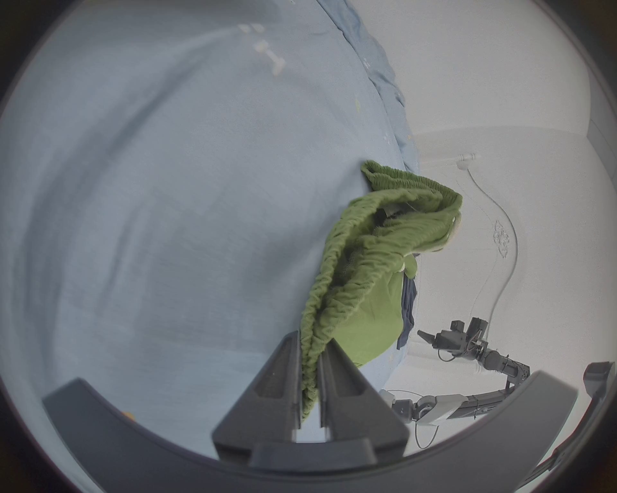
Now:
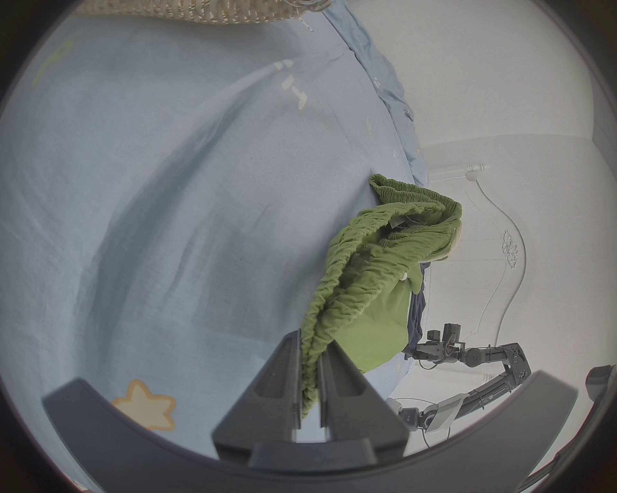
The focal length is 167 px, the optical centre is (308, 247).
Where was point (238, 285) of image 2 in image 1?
[191, 281]
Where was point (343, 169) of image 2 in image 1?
[328, 145]
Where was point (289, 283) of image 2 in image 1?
[261, 276]
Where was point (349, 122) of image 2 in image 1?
[336, 97]
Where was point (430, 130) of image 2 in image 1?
[421, 118]
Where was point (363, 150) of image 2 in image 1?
[351, 128]
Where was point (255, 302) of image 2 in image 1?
[216, 302]
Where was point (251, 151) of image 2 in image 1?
[210, 116]
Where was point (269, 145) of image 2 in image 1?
[234, 110]
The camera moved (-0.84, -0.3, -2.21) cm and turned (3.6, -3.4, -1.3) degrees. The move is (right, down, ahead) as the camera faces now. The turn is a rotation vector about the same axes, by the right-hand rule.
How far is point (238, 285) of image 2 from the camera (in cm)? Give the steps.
Match in image 1: (191, 281)
Lens distortion: too large to triangulate
Estimated depth ≈ 8.5 cm
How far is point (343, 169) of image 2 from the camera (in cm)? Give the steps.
Match in image 1: (328, 145)
Lens distortion: too large to triangulate
Estimated depth ≈ 17.5 cm
